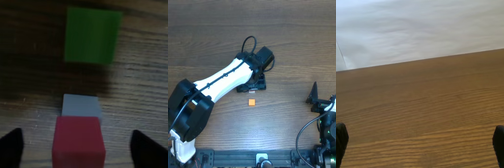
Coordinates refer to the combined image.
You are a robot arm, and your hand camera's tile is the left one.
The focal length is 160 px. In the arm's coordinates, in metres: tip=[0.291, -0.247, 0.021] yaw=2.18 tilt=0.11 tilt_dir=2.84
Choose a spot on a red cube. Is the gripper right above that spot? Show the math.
Red cube: at (78, 141)
Going straight down, the gripper lands at: (74, 108)
Offset right in the image ≈ 0.001 m
Offset up in the image ≈ 0.012 m (measured in the arm's xy plane; from this camera angle, the point appears below the landing spot)
Image right, in the arm's axes = (cos(yaw), sin(yaw)) = (cos(2.18), sin(2.18)) = (-0.572, 0.820)
Image up, in the arm's axes = (-sin(yaw), cos(yaw)) = (-0.820, -0.572)
Move = offset right × image right + offset up × image up = 0.001 × (-0.572, 0.820) + 0.012 × (-0.820, -0.572) = (-0.010, -0.006) m
Target = tip + move = (0.291, -0.247) + (-0.010, -0.006) = (0.281, -0.253) m
Distance to move = √((-0.010)² + (-0.006)²) = 0.012 m
Lined up (within 0.02 m)? 0.012 < 0.02, so yes
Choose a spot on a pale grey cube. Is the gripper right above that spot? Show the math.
Pale grey cube: at (80, 105)
Going straight down, the gripper lands at: (74, 108)
Offset right in the image ≈ 0.004 m
Offset up in the image ≈ 0.012 m
Image right, in the arm's axes = (cos(yaw), sin(yaw)) = (cos(2.18), sin(2.18)) = (-0.572, 0.820)
Image up, in the arm's axes = (-sin(yaw), cos(yaw)) = (-0.820, -0.572)
Move = offset right × image right + offset up × image up = 0.004 × (-0.572, 0.820) + 0.012 × (-0.820, -0.572) = (-0.012, -0.004) m
Target = tip + move = (0.291, -0.247) + (-0.012, -0.004) = (0.279, -0.251) m
Distance to move = √((-0.012)² + (-0.004)²) = 0.013 m
Lined up (within 0.02 m)? 0.013 < 0.02, so yes
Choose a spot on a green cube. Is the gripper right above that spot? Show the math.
Green cube: at (92, 36)
Going straight down, the gripper lands at: (74, 108)
Offset right in the image ≈ 0.009 m
Offset up in the image ≈ 0.061 m
Image right, in the arm's axes = (cos(yaw), sin(yaw)) = (cos(2.18), sin(2.18)) = (-0.572, 0.820)
Image up, in the arm's axes = (-sin(yaw), cos(yaw)) = (-0.820, -0.572)
Move = offset right × image right + offset up × image up = 0.009 × (-0.572, 0.820) + 0.061 × (-0.820, -0.572) = (-0.055, -0.028) m
Target = tip + move = (0.291, -0.247) + (-0.055, -0.028) = (0.236, -0.275) m
Distance to move = √((-0.055)² + (-0.028)²) = 0.062 m
Lined up (within 0.02 m)? 0.062 ≥ 0.02, so no
